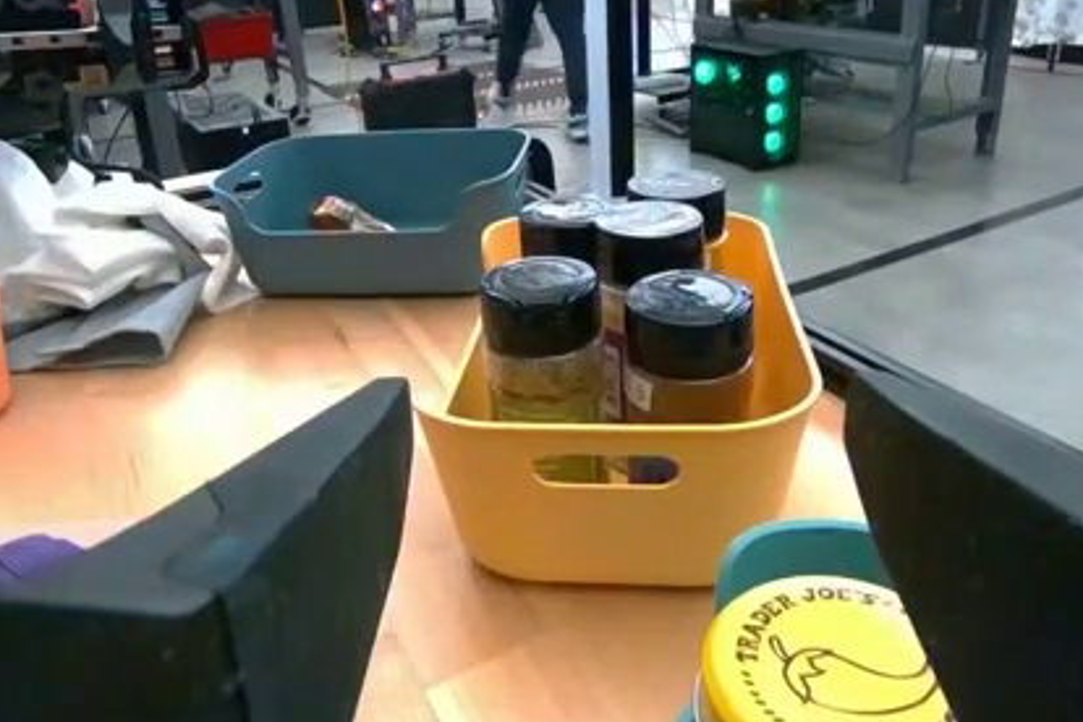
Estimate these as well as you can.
**Question:** Which side of the yellow lid located at (x=820, y=678) do I nudge, left or right, so it ends up closer to the middle of the image? Return JSON.
**Answer:** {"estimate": "right"}

**Question:** From the camera's angle, does the black-lidded jar located at (x=558, y=221) head right if it's pushed at the yellow lid located at (x=820, y=678)? Return JSON.
**Answer:** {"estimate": "yes"}

